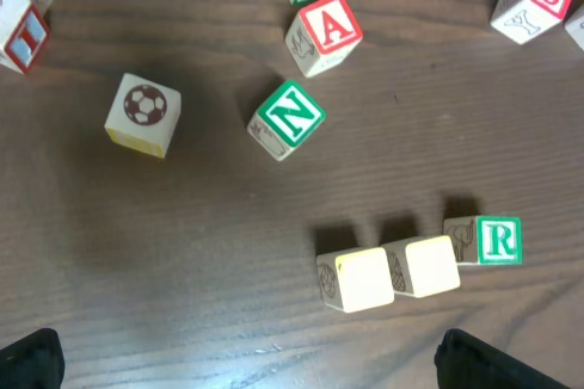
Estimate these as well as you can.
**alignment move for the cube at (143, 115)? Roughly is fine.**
Just 0.05 m left and 0.03 m up.

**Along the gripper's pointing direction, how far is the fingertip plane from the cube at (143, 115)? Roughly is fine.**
0.13 m or so.

